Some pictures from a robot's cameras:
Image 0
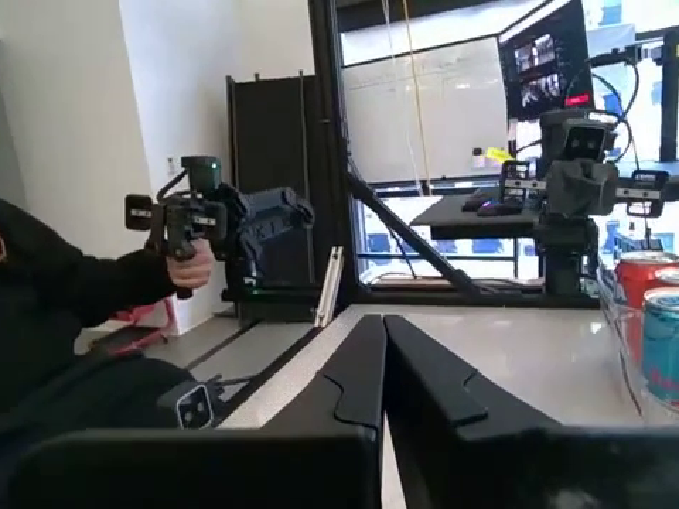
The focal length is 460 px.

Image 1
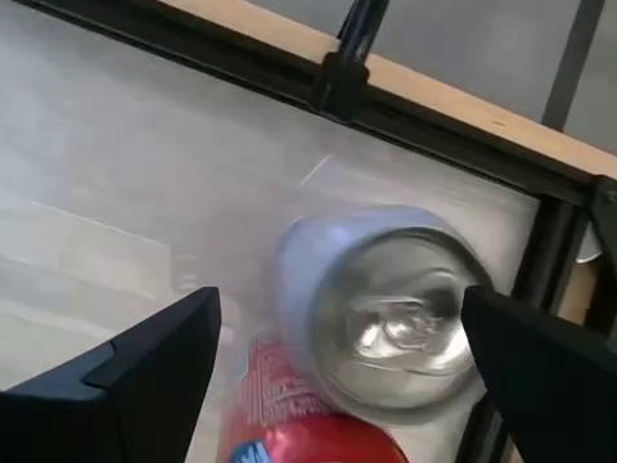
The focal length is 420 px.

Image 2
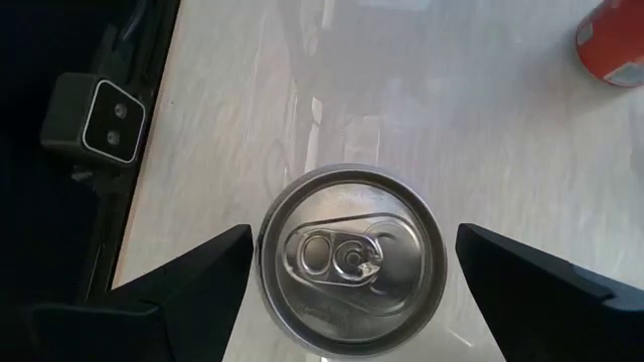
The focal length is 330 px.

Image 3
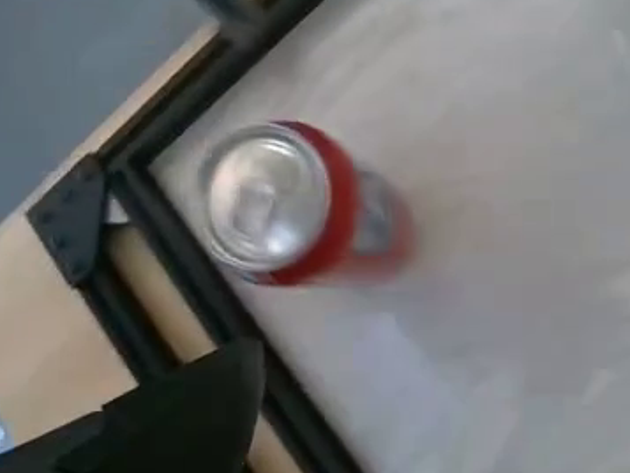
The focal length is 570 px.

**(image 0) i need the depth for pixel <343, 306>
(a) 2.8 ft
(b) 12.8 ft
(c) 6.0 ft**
a

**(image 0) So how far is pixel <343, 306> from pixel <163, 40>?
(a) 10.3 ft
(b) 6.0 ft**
a

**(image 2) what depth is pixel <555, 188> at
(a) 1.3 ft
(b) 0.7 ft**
b

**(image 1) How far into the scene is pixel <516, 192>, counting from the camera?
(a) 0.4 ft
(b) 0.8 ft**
b

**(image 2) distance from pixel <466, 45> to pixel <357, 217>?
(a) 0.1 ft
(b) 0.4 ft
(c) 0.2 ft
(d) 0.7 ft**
d

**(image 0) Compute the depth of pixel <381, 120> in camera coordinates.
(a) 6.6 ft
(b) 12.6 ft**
b

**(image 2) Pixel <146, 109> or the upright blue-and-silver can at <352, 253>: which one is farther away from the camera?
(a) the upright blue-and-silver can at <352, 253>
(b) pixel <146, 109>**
b

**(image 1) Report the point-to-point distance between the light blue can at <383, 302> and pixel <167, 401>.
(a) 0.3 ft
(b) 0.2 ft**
b

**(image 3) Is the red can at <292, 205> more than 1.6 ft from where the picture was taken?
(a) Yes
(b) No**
b

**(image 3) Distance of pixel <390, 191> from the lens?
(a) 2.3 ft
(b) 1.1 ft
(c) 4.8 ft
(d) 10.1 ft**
b

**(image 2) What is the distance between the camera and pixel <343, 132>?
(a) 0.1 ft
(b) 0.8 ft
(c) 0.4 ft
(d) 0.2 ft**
b

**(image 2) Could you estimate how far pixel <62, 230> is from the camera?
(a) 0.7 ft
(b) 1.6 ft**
a

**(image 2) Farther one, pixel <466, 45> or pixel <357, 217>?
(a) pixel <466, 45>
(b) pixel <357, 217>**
a

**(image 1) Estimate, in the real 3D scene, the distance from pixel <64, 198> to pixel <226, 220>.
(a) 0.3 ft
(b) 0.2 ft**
a

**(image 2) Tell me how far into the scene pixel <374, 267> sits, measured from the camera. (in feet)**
0.3 ft

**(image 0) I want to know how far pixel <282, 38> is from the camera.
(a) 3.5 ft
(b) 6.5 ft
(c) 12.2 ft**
c

